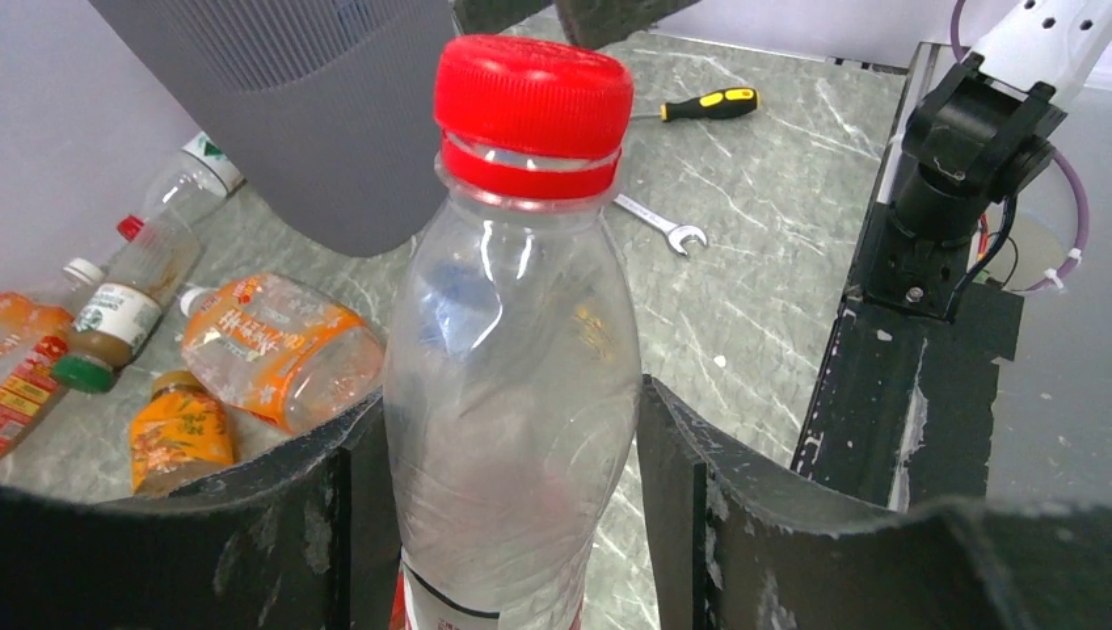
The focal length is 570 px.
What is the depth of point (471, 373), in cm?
9.9
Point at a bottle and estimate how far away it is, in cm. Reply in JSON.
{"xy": [512, 370], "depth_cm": 10.0}
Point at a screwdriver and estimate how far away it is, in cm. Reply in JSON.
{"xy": [724, 104], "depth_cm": 59.6}
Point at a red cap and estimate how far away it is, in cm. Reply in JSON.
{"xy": [534, 97], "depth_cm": 7.8}
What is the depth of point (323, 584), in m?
0.080
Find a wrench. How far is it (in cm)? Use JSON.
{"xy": [677, 232], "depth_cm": 52.8}
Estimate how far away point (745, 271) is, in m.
0.500
